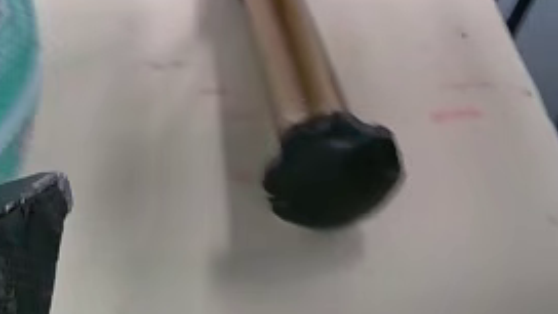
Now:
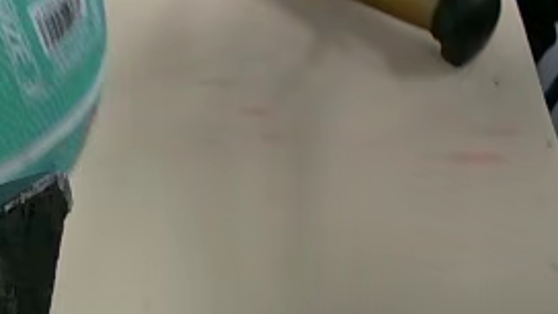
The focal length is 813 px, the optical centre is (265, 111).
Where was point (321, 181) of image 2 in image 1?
hidden
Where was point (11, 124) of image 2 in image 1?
out of view
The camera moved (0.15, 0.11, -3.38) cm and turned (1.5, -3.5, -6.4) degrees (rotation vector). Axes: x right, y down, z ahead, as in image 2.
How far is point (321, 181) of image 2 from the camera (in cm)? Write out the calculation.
Match in image 1: hidden, so can't triangulate
Depth by eye ~ 33.5 cm
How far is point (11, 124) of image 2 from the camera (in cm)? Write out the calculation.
Match in image 1: out of view, so can't triangulate
Depth by eye ~ 20.4 cm
